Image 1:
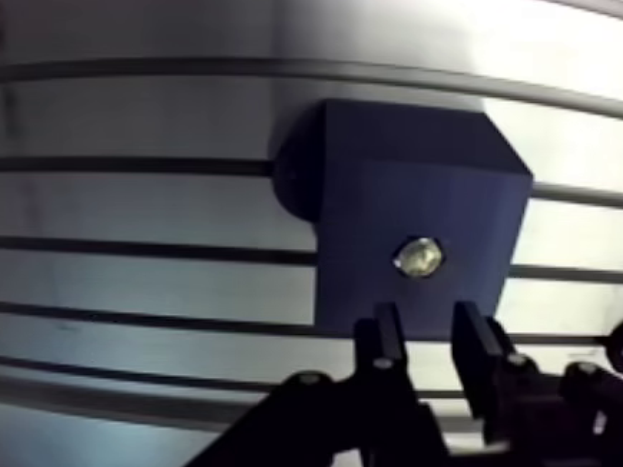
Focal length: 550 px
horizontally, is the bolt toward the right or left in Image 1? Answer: right
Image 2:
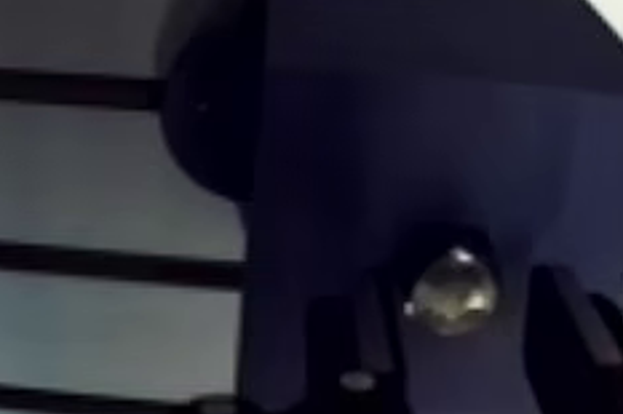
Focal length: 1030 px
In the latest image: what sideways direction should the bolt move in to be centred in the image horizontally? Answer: left
